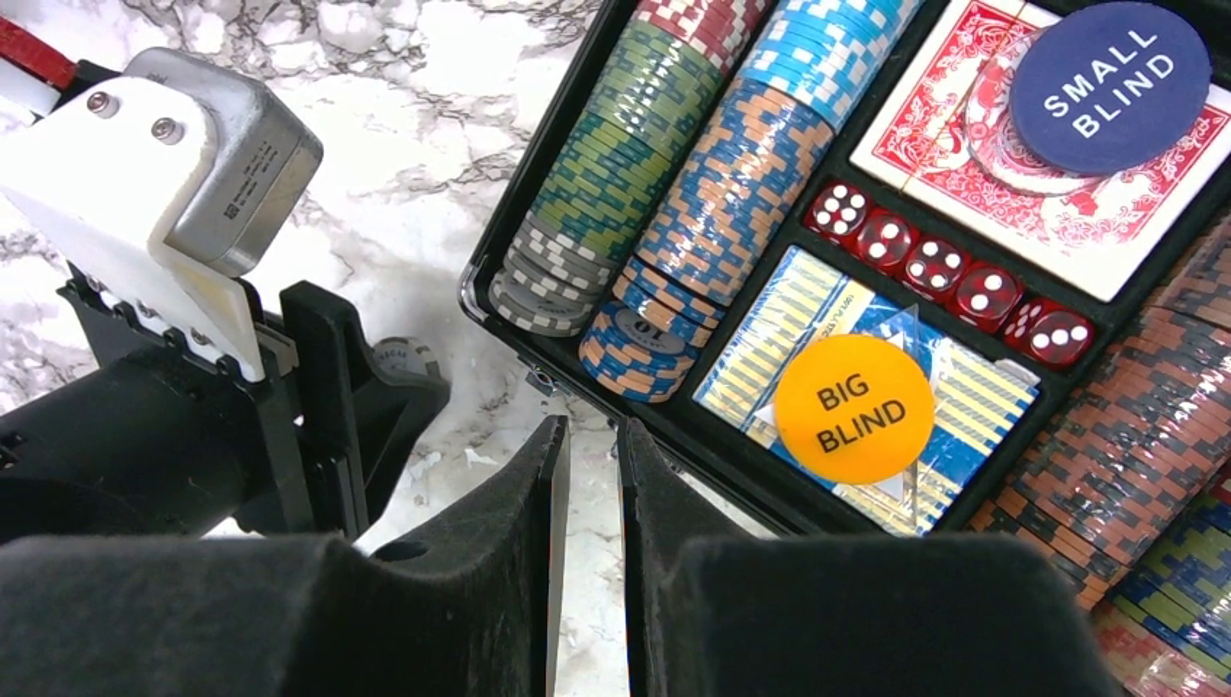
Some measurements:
- the orange BIG BLIND button @ (x=852, y=408) width (real): 4.8 cm.
- estimated 3D distance, the blue SMALL BLIND button @ (x=1109, y=68) to the orange BIG BLIND button @ (x=852, y=408): 12.1 cm.
- distance from camera to the orange BIG BLIND button @ (x=852, y=408): 20.2 cm.
